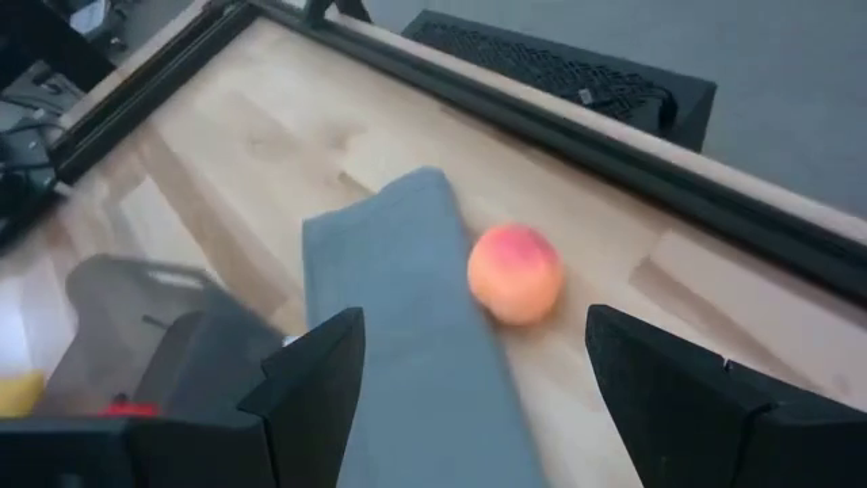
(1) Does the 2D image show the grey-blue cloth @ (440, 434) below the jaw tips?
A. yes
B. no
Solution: A
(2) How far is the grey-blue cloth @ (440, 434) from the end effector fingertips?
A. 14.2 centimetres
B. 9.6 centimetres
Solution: A
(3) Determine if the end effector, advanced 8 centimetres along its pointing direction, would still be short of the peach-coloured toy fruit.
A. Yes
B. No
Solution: A
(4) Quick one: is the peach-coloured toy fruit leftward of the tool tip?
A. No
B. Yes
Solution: A
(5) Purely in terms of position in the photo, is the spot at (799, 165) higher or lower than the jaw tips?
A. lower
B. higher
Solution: B
